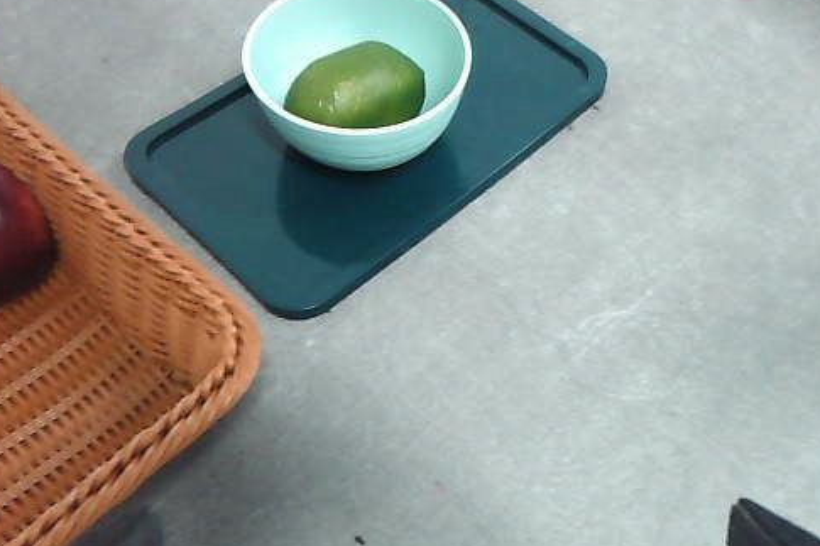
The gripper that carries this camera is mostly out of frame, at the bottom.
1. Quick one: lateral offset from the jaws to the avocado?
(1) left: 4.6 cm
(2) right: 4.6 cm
1
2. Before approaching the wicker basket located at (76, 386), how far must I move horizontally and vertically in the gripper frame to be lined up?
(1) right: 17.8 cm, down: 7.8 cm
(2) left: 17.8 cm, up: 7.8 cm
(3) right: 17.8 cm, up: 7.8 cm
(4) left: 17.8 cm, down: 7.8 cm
4
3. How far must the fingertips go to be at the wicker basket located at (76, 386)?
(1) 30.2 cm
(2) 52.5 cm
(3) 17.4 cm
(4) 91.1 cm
1
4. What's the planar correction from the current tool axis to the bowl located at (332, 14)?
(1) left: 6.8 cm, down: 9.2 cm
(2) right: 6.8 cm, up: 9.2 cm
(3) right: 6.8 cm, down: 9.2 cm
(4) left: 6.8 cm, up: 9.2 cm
4
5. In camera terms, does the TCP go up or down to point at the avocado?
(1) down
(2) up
2
